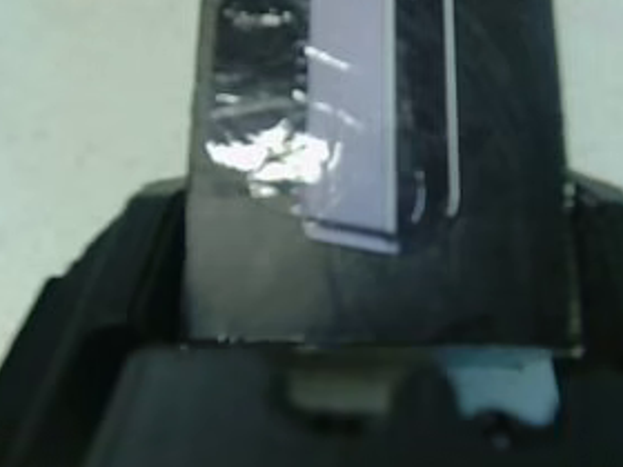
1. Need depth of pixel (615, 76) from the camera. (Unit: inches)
approx. 7.5 inches
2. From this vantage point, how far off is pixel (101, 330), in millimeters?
approx. 79 millimeters
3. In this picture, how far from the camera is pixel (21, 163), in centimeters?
approx. 14.1 centimeters
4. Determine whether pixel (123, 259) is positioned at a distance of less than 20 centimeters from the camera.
yes
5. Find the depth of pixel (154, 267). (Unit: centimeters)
approx. 8.9 centimeters
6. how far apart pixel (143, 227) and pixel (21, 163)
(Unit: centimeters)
approx. 5.9 centimeters
